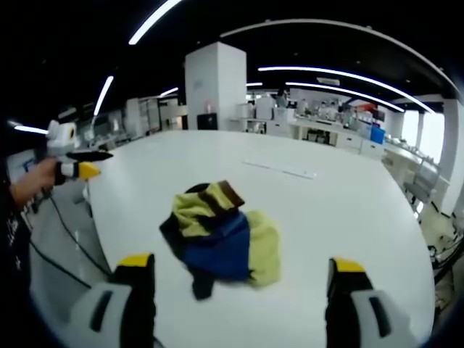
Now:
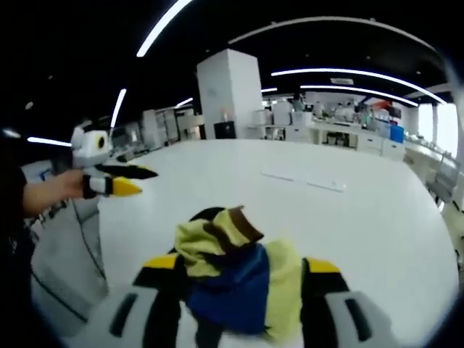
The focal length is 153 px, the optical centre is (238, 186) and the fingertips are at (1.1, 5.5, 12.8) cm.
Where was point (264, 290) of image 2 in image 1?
[246, 244]
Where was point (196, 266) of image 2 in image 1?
[191, 227]
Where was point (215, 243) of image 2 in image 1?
[207, 208]
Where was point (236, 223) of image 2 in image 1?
[224, 191]
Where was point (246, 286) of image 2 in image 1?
[231, 239]
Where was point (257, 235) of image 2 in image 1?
[239, 201]
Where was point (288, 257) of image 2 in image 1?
[263, 220]
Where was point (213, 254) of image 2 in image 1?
[206, 216]
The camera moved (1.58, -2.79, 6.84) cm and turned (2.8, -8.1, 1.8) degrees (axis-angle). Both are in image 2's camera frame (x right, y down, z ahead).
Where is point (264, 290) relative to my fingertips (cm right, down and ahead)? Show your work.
In image 1: (246, 244)
Lens distortion: too large to triangulate
Estimated depth ≈ 15.3 cm
Right of the camera ≈ 3.2 cm
Down from the camera ≈ 12.6 cm
From the fingertips = (right, down, depth) − fingertips = (3.2, 12.6, 15.3) − (1.1, 5.5, 12.8) = (2.1, 7.1, 2.5) cm
If I closed now, would that point be between the fingertips? no
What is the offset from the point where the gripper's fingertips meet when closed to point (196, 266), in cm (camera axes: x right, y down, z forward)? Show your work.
In image 1: (191, 227)
Lens distortion: too large to triangulate
Estimated depth ≈ 19.6 cm
Right of the camera ≈ -6.1 cm
Down from the camera ≈ 11.7 cm
From the fingertips = (right, down, depth) − fingertips = (-6.1, 11.7, 19.6) − (1.1, 5.5, 12.8) = (-7.2, 6.2, 6.8) cm
If I closed now, would that point be between the fingertips? no
